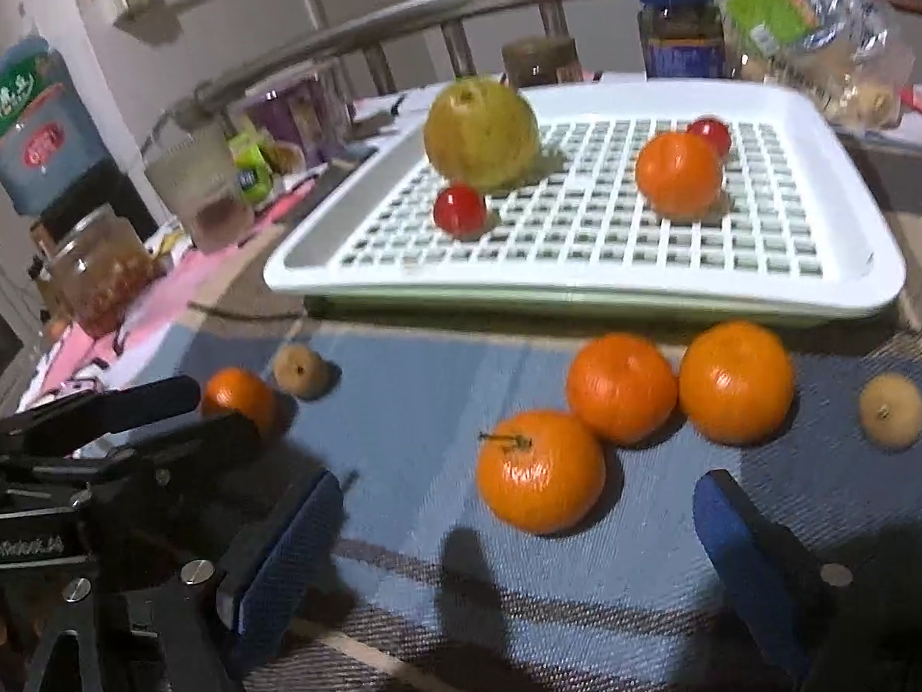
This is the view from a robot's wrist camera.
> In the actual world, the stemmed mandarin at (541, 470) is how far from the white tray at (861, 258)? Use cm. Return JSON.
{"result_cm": 15.5}
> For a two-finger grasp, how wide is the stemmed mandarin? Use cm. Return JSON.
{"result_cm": 3.9}
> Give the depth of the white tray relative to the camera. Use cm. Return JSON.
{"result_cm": 15.8}
